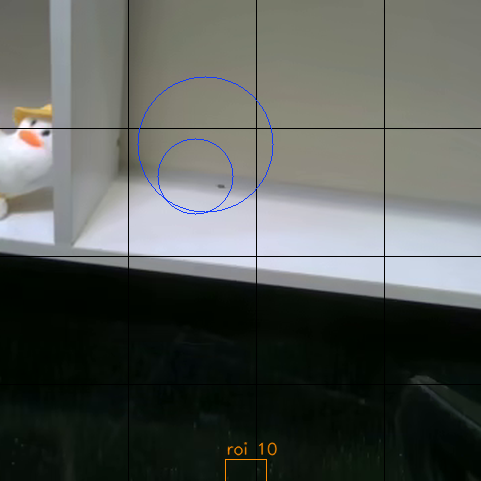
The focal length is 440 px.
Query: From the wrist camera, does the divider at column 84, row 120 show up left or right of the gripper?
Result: Left
